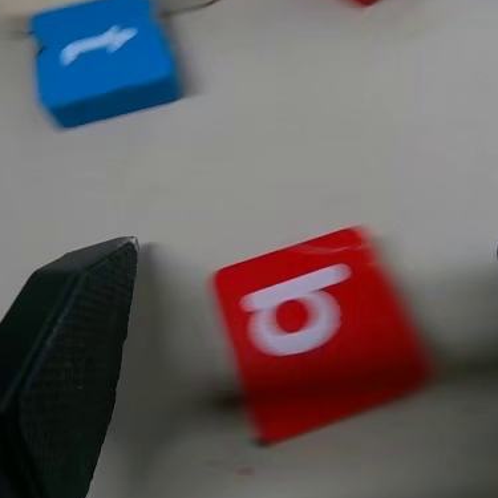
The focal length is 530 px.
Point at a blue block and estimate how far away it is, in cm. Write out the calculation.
Pixel: (106, 63)
Opposite edges: (36, 74), (166, 42)
Apparent size = √((166 - 36)² + (74 - 42)²) = 134 px
Real size ≈ 3.1 cm
Distance = focal length × real size / apparent size = 530 × 3.1 / 134 = 12.3 cm
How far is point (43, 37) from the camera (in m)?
0.126
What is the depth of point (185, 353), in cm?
9.6
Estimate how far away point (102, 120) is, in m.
0.125
